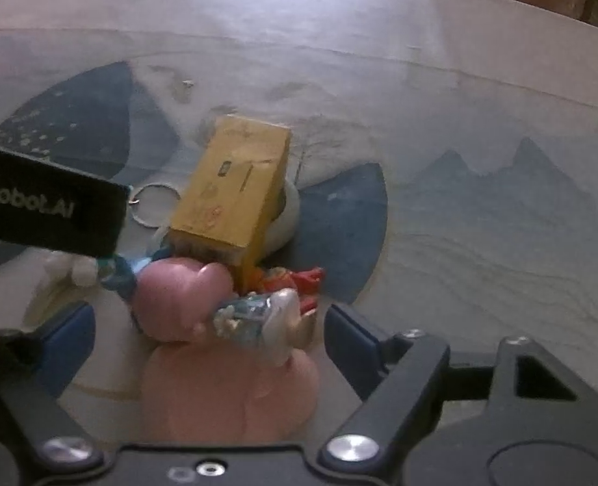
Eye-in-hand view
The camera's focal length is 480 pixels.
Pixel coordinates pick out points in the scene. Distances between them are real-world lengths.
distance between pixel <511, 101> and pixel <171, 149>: 251 millimeters
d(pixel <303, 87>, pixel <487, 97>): 140 millimeters
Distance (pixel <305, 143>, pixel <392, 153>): 53 millimeters
